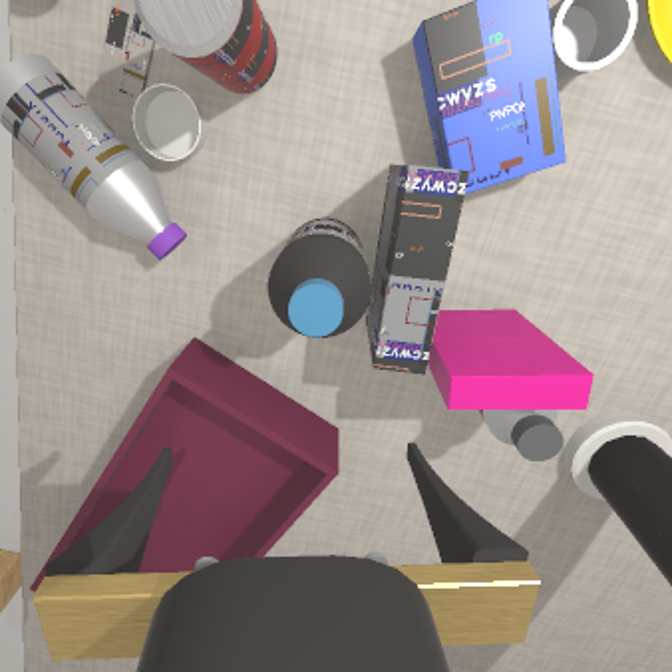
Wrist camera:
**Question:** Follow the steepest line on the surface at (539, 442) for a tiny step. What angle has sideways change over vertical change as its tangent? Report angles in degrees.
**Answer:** ~90 deg

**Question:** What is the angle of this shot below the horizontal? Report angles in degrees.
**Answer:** ~69 deg

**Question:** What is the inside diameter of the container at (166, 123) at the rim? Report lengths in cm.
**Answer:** ~5 centimetres

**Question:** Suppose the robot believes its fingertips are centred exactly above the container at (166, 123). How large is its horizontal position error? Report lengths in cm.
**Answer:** ~16 centimetres

